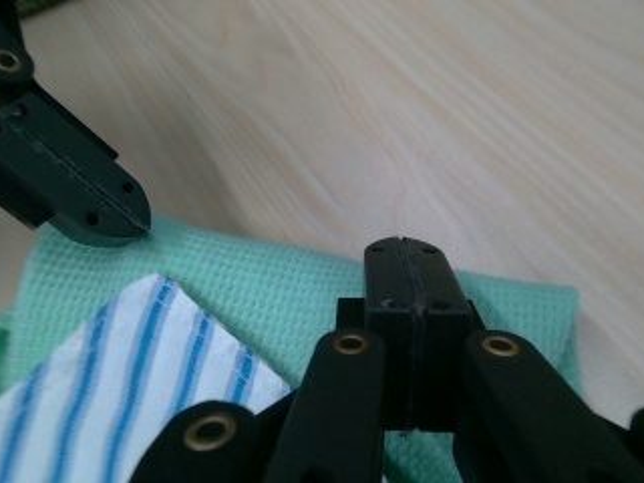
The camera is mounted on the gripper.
[request] Find the distance between the striped cloth near column 129, row 371 and the camera. I need it in mm.
[reply] 120mm, roughly.
[request] Say whether pixel column 455, row 204 sits closer to the lens than the green fabric near column 272, row 280 does. True or false?
[reply] False.
[request] Which of pixel column 9, row 174 and pixel column 369, row 238 is at the greater distance from the camera?
[reply] Pixel column 369, row 238 is deeper.
[request] Is pixel column 339, row 459 more than 20mm from where the picture was taken? True or false?
[reply] True.
[request] What's the distance to pixel column 95, row 166 from the camera position in mm?
[reply] Its depth is about 124mm.
[request] Less than 80mm from the camera: is that where pixel column 570, row 367 is? True or false?
[reply] False.
[request] Camera-to-pixel column 484, row 214 range in mm?
[reply] The depth is 150mm.
